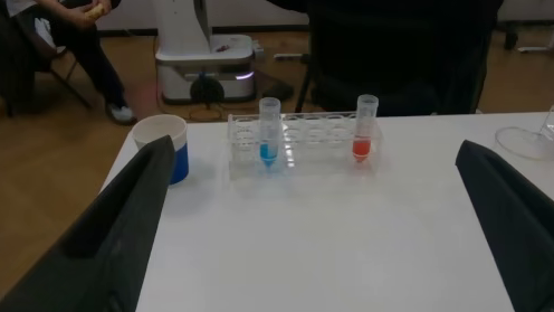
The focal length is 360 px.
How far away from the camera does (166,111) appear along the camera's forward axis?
7.181ft

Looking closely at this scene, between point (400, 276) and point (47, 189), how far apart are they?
1.670 meters

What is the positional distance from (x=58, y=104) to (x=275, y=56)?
1584 mm

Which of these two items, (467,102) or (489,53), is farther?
(489,53)

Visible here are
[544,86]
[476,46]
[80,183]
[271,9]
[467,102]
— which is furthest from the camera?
[271,9]

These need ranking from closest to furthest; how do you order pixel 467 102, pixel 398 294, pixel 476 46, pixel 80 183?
pixel 398 294
pixel 476 46
pixel 467 102
pixel 80 183

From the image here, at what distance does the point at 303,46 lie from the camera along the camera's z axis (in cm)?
318.8

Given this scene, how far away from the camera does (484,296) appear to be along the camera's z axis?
1.334ft

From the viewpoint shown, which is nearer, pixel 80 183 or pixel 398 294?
pixel 398 294

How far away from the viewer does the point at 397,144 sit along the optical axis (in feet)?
2.128

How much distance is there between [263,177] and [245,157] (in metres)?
0.046

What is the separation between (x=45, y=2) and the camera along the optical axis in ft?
5.681

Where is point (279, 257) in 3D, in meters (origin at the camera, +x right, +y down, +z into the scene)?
(0.004, 0.128, 0.452)

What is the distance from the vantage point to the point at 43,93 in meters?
2.358

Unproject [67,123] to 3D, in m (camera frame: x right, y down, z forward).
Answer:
(-1.189, -0.183, 2.067)

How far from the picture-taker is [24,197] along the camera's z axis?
157.6 cm

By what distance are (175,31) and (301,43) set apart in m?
1.484

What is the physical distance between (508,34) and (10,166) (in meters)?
3.547

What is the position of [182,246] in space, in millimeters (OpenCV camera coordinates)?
(-122, 117, 467)

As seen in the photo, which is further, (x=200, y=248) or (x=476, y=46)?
(x=476, y=46)

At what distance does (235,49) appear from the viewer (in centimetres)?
222.1

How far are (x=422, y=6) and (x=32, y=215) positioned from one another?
5.294 feet

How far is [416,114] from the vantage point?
116.7cm
